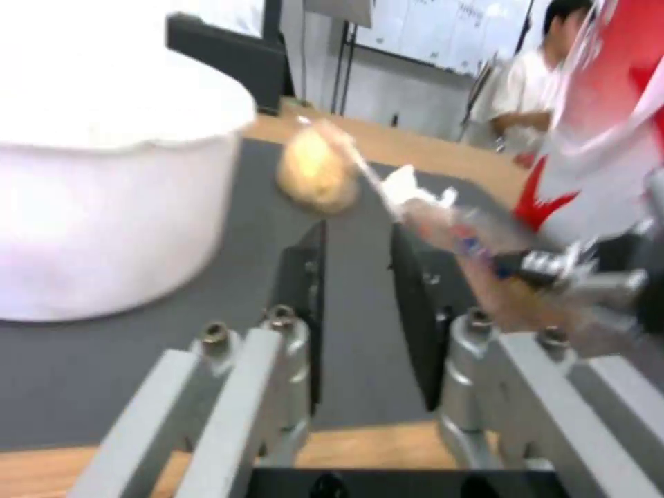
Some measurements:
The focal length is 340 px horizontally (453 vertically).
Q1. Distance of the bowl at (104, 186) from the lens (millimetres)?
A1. 158

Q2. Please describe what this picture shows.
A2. The picture shows a robotic gripper with two dark fingers above a grey mat on a wooden table, with a large white container on the left, a blurry yellowish rounded object ahead, and a red and white bag on the right.

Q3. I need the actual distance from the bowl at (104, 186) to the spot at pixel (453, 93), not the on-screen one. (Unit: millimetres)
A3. 3797

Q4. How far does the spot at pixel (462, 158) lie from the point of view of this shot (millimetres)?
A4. 772

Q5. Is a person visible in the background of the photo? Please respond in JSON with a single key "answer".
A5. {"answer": "yes"}

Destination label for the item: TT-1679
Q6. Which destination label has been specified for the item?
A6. The specified destination label is TT-1679.

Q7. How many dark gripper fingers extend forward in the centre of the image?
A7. There are two dark gripper fingers.

